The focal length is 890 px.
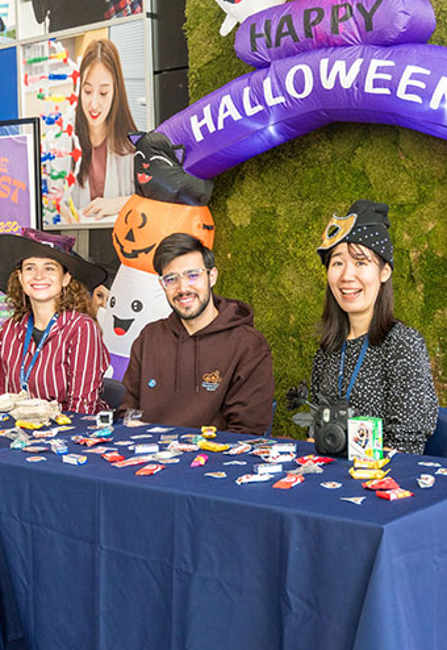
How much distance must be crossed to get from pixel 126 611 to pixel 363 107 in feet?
7.66

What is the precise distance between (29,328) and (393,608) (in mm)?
2178

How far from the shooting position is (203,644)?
5.71ft

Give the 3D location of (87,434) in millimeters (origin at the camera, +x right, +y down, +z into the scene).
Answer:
(-381, 308, 2495)

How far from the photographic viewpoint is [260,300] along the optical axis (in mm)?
4466

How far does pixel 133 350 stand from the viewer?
3.16 m

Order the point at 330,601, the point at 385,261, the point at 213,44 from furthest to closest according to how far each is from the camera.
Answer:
the point at 213,44, the point at 385,261, the point at 330,601

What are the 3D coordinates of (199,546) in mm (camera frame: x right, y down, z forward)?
(-48, 438, 1747)

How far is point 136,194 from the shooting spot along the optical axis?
13.9 ft

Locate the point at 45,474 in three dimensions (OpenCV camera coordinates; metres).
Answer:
(-0.41, 0.34, 2.04)

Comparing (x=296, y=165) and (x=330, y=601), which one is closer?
(x=330, y=601)

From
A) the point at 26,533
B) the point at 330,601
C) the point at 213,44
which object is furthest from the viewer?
the point at 213,44

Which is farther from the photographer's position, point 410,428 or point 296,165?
point 296,165

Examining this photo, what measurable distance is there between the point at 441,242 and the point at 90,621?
8.07 ft

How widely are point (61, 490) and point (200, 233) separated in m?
2.34

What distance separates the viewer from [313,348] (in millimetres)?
4257

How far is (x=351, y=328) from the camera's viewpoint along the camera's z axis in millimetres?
2649

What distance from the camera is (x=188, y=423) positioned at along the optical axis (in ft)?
9.66

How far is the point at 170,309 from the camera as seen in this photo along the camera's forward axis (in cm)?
415

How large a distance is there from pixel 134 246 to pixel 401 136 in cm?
131

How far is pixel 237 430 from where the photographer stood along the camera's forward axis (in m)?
2.91

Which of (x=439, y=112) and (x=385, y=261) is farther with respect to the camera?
(x=439, y=112)

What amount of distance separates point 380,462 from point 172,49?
11.5ft
